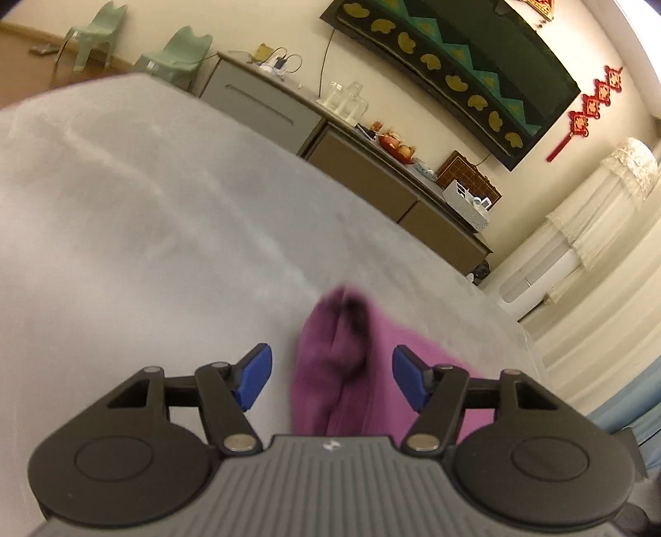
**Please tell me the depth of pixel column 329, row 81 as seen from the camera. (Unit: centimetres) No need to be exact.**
147 cm

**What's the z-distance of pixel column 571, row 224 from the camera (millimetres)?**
1482 mm

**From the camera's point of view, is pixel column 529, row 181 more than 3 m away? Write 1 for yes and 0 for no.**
0

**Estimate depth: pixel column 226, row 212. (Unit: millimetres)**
347 mm

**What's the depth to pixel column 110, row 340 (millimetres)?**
176 mm

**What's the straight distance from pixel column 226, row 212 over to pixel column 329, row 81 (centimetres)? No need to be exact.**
154 cm

